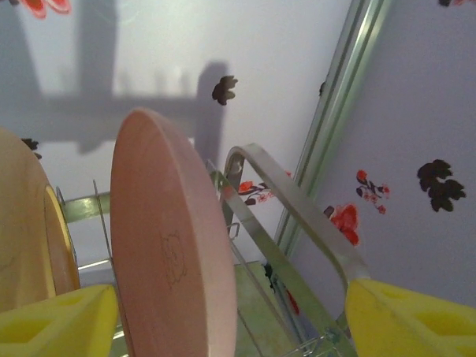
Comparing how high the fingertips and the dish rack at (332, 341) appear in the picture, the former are higher.
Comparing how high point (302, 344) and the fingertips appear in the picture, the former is lower.
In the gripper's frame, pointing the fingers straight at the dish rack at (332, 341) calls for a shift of 0.076 m to the right and 0.131 m down.
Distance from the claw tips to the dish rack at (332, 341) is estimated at 0.173 m.
